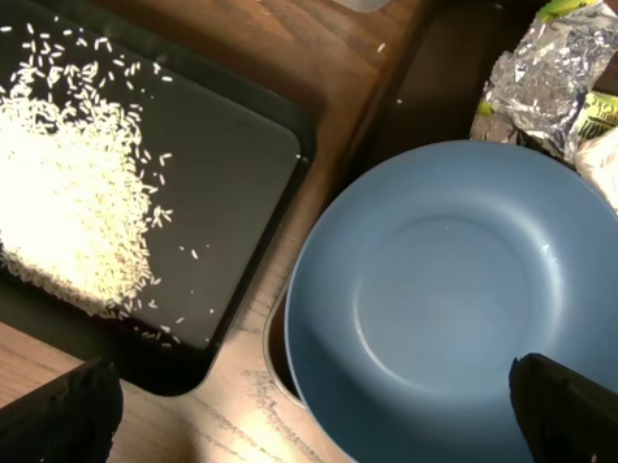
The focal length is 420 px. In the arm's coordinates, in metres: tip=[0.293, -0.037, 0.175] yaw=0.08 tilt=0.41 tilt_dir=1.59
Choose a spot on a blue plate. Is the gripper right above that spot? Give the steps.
Blue plate: at (470, 268)
Spot straight below the gripper: (305, 278)
Gap right in the picture: about 0.108 m
Gap up in the picture: about 0.001 m
Picture right, in the arm's axes = (cos(yaw), sin(yaw)) = (cos(0.08), sin(0.08)) = (0.997, 0.080)
Picture up, in the arm's axes = (-sin(yaw), cos(yaw)) = (-0.080, 0.997)
Move = gap right * picture right + gap up * picture up = 0.108 * (0.997, 0.080) + 0.001 * (-0.080, 0.997) = (0.108, 0.010) m
New position = tip + move = (0.293, -0.037) + (0.108, 0.010) = (0.401, -0.027) m
Length of the move = sqrt(0.108^2 + 0.010^2) = 0.108 m
Lined up (within 0.02 m)? 0.108 >= 0.02, so no
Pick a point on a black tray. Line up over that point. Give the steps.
Black tray: at (233, 130)
Spot straight below the gripper: (305, 278)
Gap right in the picture: about -0.047 m
Gap up in the picture: about 0.089 m
Picture right, in the arm's axes = (cos(yaw), sin(yaw)) = (cos(0.08), sin(0.08)) = (0.997, 0.080)
Picture up, in the arm's axes = (-sin(yaw), cos(yaw)) = (-0.080, 0.997)
Move = gap right * picture right + gap up * picture up = -0.047 * (0.997, 0.080) + 0.089 * (-0.080, 0.997) = (-0.054, 0.085) m
New position = tip + move = (0.293, -0.037) + (-0.054, 0.085) = (0.239, 0.048) m
Length of the move = sqrt((-0.054)^2 + 0.085^2) = 0.101 m
Already lined up (within 0.02 m)? 0.101 >= 0.02, so no
